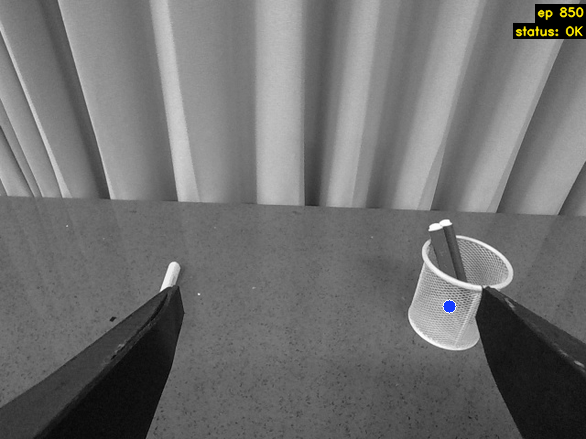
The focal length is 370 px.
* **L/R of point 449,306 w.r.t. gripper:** right
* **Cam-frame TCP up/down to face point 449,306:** down
